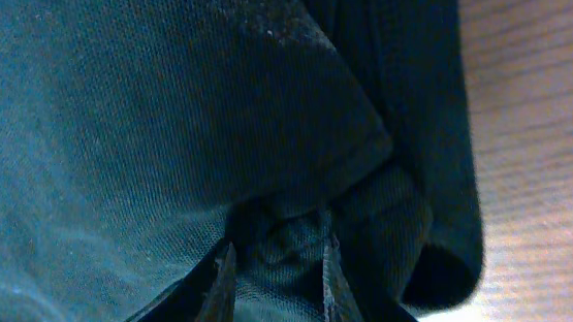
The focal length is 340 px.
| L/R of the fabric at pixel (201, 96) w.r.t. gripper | Left |
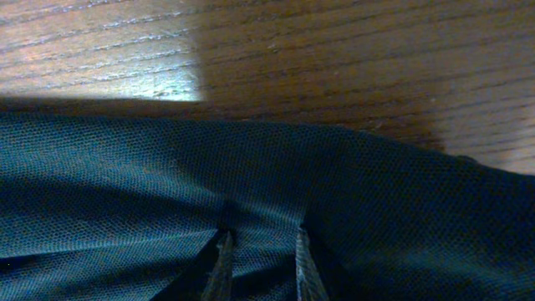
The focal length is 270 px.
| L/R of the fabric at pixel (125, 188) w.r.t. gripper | Left |
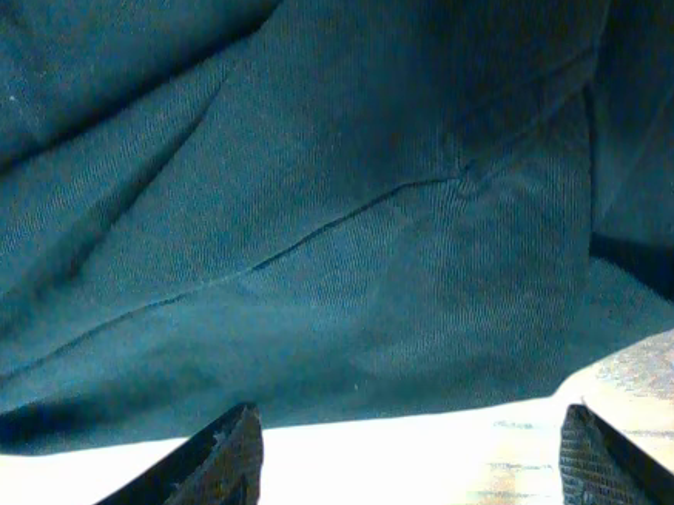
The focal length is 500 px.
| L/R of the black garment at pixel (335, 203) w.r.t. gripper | Left |
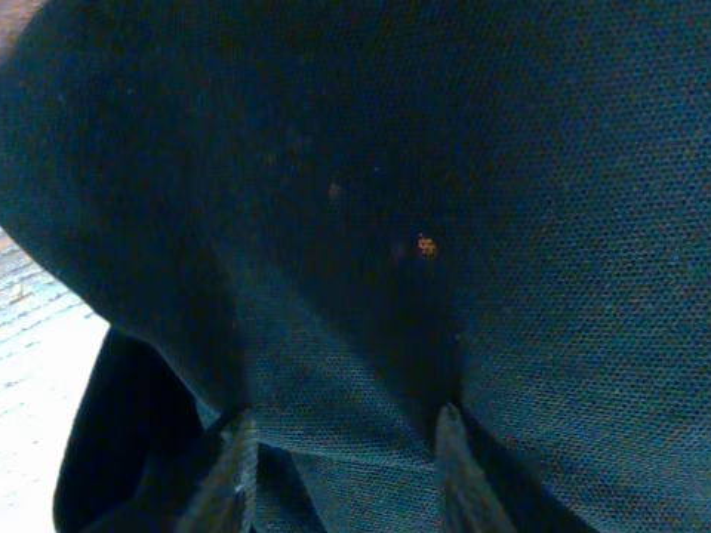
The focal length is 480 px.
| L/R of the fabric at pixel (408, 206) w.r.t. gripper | Right |
